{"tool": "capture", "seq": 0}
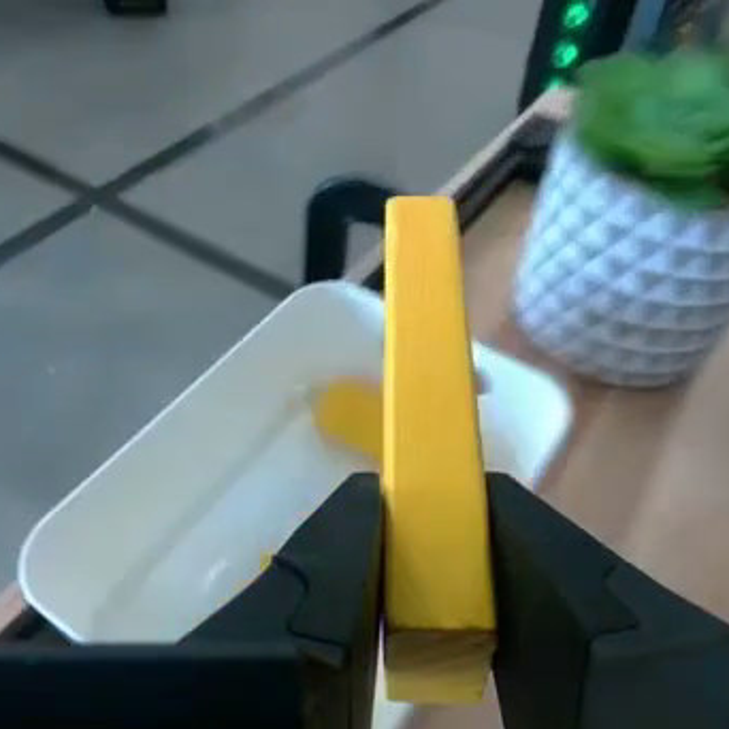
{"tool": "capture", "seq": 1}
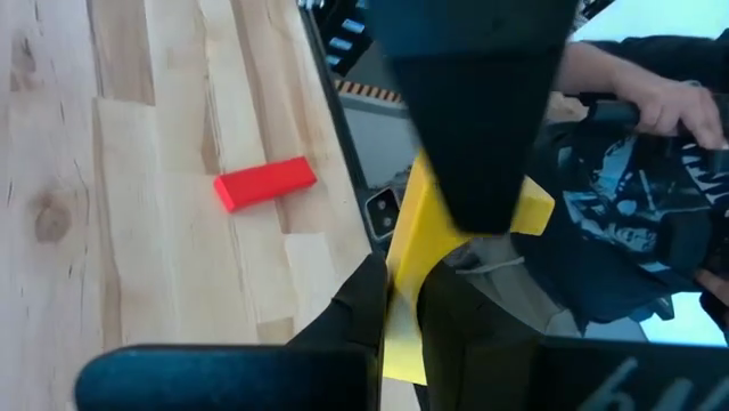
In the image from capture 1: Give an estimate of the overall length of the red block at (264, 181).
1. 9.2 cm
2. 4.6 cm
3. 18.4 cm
1

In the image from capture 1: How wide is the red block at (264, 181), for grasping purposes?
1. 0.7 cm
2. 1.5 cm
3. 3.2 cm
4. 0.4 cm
3

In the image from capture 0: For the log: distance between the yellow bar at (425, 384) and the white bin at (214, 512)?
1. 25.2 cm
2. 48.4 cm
1

